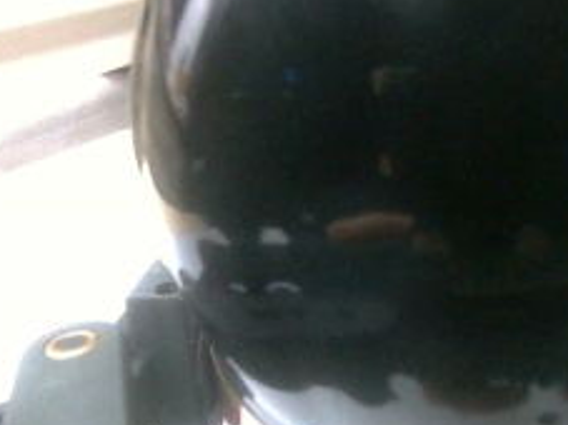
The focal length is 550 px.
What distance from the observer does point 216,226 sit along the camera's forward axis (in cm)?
6.4

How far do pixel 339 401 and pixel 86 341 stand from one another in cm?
3.6

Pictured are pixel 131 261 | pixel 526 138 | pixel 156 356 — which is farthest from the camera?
pixel 131 261

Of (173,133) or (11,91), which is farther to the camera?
(11,91)

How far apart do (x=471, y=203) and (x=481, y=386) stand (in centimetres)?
2.3

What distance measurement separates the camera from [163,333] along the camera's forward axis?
8.4 centimetres

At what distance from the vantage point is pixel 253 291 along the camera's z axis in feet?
0.215

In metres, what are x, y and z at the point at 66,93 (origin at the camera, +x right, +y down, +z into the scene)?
(-0.554, -0.310, 1.509)

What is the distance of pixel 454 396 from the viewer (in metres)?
0.061

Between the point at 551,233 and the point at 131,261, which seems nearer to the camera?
the point at 551,233

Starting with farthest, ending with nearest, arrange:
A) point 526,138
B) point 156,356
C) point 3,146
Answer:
point 3,146, point 156,356, point 526,138

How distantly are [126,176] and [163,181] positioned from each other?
1.017ft

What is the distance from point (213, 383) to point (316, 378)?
26 mm

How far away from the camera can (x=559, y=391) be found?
5.7cm

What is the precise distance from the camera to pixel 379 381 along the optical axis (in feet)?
0.210

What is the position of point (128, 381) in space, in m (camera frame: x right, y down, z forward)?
(-0.019, 0.021, 0.072)

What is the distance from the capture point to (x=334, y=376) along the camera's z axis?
6.7cm

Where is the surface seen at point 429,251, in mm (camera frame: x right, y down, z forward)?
(14, 4, 52)

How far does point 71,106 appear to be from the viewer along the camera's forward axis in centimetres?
158.9

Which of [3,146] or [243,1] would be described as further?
[3,146]

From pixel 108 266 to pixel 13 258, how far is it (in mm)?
46

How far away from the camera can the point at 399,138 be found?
0.160 feet
